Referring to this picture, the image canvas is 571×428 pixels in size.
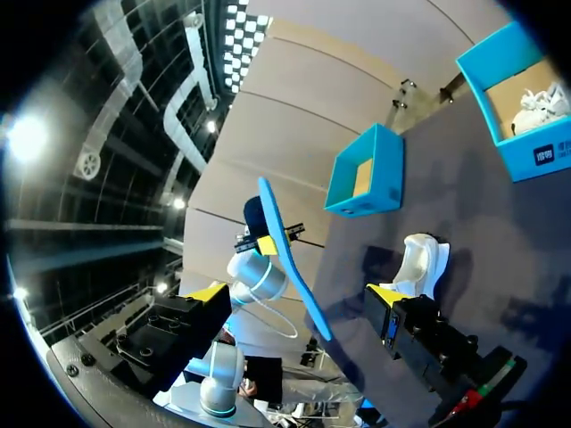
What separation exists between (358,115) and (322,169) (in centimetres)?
83.7

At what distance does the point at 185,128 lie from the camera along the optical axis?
465.8 cm

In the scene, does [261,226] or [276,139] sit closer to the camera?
[261,226]

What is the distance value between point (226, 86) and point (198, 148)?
7.576 feet

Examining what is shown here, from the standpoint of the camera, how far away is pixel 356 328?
583 millimetres

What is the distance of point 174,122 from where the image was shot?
13.065ft

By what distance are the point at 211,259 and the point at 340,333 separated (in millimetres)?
1608

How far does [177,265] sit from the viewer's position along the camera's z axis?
5.67 meters

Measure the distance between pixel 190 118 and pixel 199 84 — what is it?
1171 mm

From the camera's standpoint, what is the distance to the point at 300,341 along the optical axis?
196.1cm

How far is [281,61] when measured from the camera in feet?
5.17

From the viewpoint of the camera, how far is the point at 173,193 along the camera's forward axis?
5.37 meters

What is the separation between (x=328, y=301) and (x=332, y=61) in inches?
94.60

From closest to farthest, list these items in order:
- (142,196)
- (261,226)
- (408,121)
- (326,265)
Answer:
(261,226)
(326,265)
(408,121)
(142,196)

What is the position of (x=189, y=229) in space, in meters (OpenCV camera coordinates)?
(-1.111, 0.106, 1.692)

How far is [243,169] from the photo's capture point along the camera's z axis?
6.308ft

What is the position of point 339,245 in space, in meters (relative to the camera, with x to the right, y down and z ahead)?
(0.210, 0.135, 0.940)

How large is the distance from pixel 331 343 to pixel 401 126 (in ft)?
7.39

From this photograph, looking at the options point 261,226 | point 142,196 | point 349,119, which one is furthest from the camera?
point 142,196

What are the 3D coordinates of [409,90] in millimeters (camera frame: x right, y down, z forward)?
(1413, -1646, 1665)

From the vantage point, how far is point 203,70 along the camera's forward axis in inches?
144.45

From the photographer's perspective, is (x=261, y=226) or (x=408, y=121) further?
(x=408, y=121)

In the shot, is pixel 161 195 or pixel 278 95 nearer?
pixel 278 95
